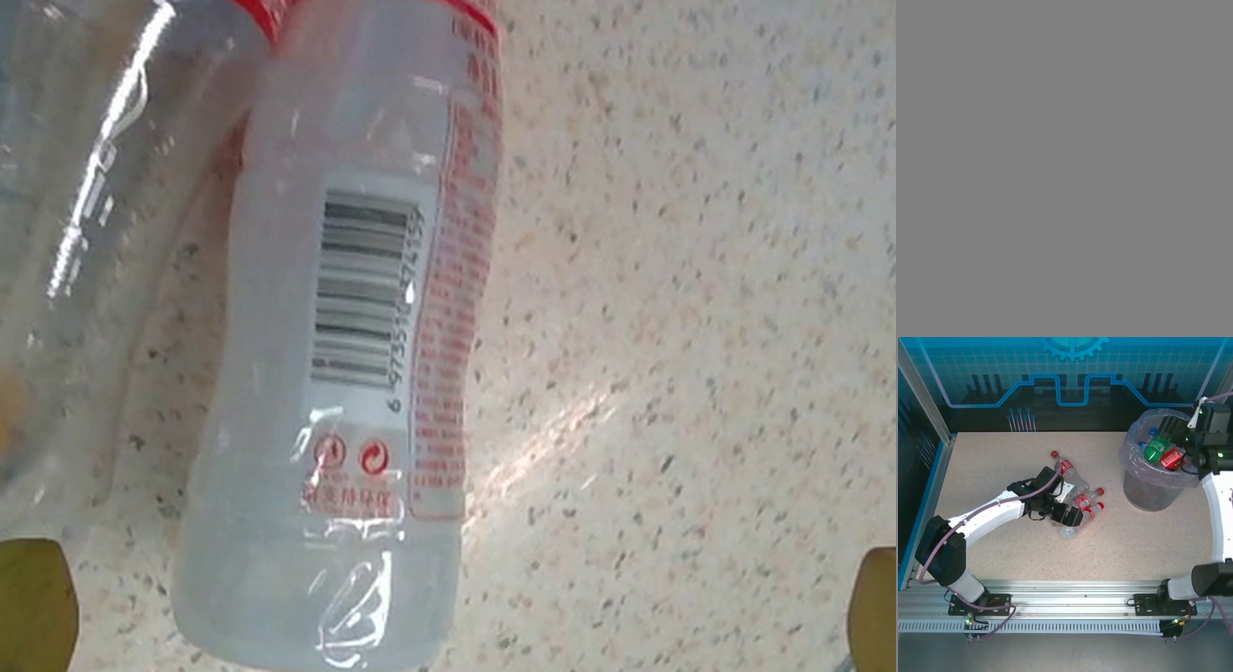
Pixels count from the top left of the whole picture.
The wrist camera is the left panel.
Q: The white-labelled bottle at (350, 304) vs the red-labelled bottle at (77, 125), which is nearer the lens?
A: white-labelled bottle
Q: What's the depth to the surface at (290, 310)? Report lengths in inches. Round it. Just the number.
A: 6
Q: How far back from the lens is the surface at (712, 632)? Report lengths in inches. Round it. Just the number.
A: 10
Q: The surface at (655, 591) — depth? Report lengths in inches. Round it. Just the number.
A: 10
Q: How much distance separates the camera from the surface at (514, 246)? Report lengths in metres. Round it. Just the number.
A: 0.23
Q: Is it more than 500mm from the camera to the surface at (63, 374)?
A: no
